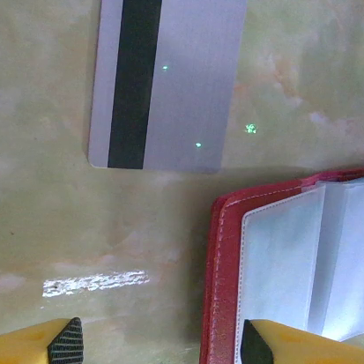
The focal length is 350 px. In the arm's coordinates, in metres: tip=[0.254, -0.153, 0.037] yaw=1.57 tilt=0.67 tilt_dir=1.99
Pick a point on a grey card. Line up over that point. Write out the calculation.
Grey card: at (166, 78)
Going straight down, the gripper lands at: (113, 276)
Gap right in the picture ≈ 0.019 m
Gap up in the picture ≈ 0.064 m
Picture right, in the arm's axes = (cos(yaw), sin(yaw)) = (cos(1.57), sin(1.57)) = (0.001, 1.000)
Picture up, in the arm's axes = (-sin(yaw), cos(yaw)) = (-1.000, 0.001)
Move = gap right * picture right + gap up * picture up = 0.019 * (0.001, 1.000) + 0.064 * (-1.000, 0.001) = (-0.064, 0.019) m
Target = tip + move = (0.254, -0.153) + (-0.064, 0.019) = (0.190, -0.134) m
Distance to move = sqrt((-0.064)^2 + 0.019^2) = 0.067 m
Lined up already (within 0.02 m)? 0.067 >= 0.02, so no
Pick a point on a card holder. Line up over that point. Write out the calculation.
Card holder: at (307, 277)
Going straight down, the gripper lands at: (113, 276)
Gap right in the picture ≈ 0.096 m
Gap up in the picture ≈ -0.022 m
Picture right, in the arm's axes = (cos(yaw), sin(yaw)) = (cos(1.57), sin(1.57)) = (0.001, 1.000)
Picture up, in the arm's axes = (-sin(yaw), cos(yaw)) = (-1.000, 0.001)
Move = gap right * picture right + gap up * picture up = 0.096 * (0.001, 1.000) + (-0.022) * (-1.000, 0.001) = (0.022, 0.096) m
Target = tip + move = (0.254, -0.153) + (0.022, 0.096) = (0.276, -0.057) m
Distance to move = sqrt(0.022^2 + 0.096^2) = 0.098 m
Lined up already (within 0.02 m)? 0.098 >= 0.02, so no
